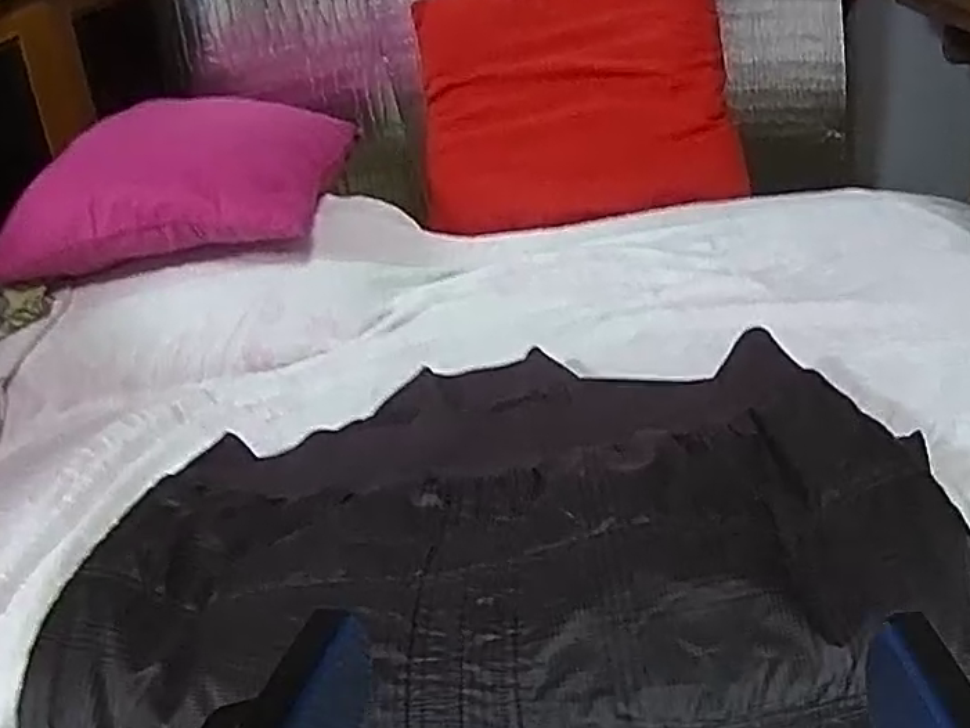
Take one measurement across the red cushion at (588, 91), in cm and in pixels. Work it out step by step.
Real size ≈ 39.2 cm
Endpoints: (427, 116), (724, 70)
Apparent size = √((724 − 427)² + (116 − 70)²) = 301 px
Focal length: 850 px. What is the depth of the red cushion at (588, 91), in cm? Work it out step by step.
Depth = focal length × real size ÷ apparent size = 850 × 39.2 ÷ 301 = 110.7 cm
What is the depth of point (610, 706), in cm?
33.9
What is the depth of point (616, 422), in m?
0.55
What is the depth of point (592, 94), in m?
1.02
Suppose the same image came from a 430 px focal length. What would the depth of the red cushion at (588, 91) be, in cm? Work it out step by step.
Depth = focal length × real size ÷ apparent size = 430 × 39.2 ÷ 301 = 56.0 cm
